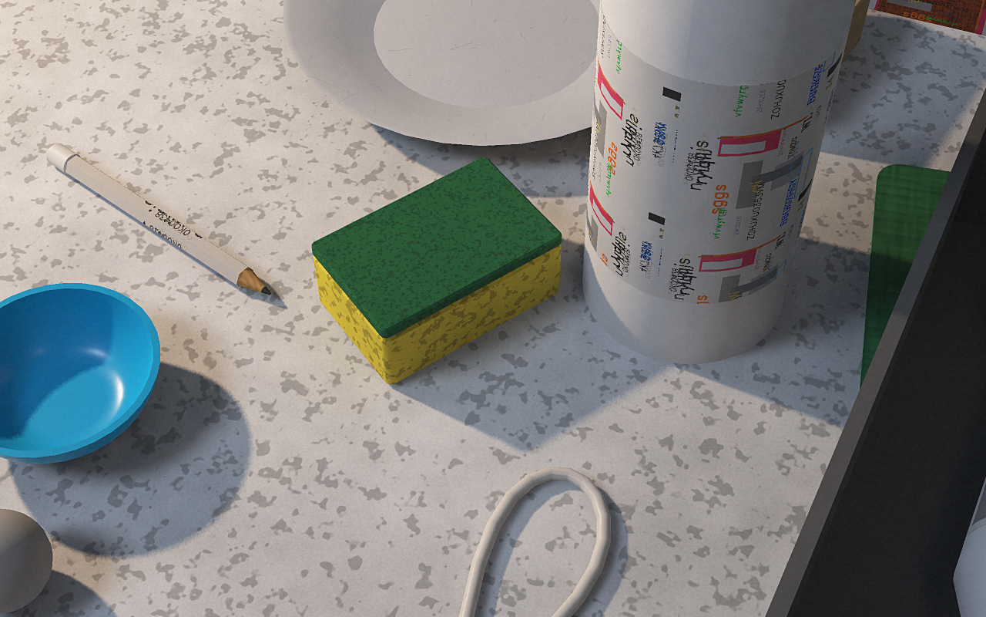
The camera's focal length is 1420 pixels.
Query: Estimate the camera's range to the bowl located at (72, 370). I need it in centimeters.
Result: 59.0 cm
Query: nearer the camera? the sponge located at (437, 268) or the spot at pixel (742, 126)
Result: the spot at pixel (742, 126)
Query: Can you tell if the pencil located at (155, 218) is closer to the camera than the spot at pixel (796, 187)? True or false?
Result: false
